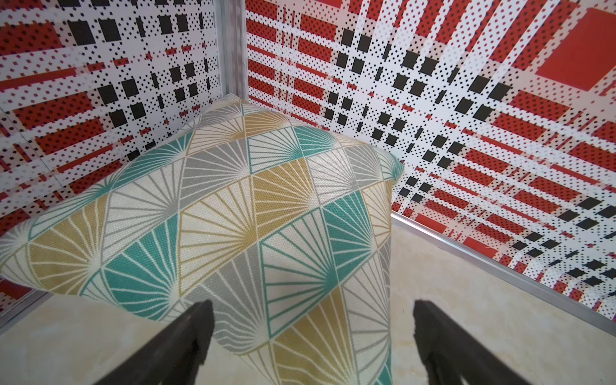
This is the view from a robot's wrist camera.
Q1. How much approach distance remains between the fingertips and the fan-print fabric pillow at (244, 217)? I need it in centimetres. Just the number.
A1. 11.1

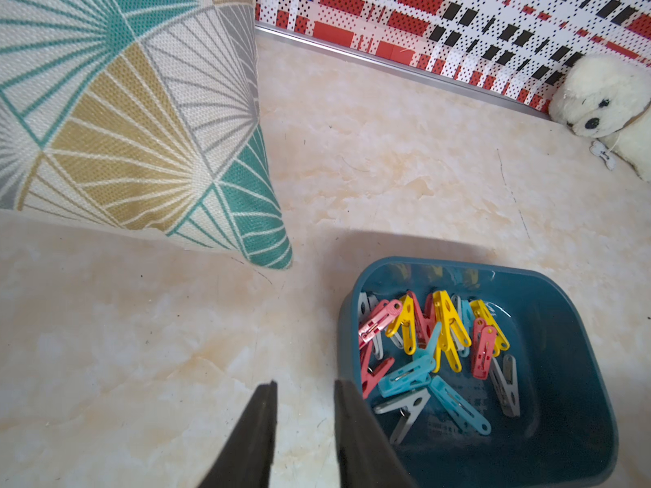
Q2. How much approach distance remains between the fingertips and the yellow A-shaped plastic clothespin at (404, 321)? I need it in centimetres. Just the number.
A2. 14.9

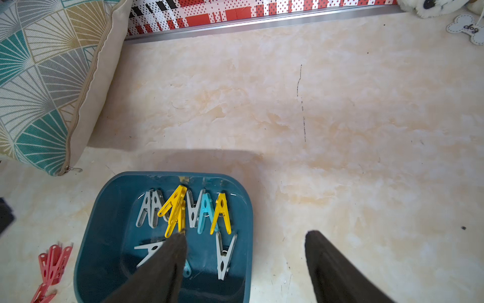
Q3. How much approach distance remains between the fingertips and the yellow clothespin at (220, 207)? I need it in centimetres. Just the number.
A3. 13.2

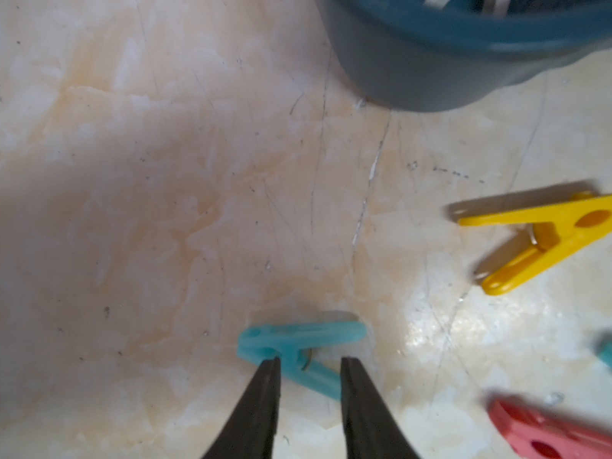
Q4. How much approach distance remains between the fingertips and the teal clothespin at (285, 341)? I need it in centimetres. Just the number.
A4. 1.7

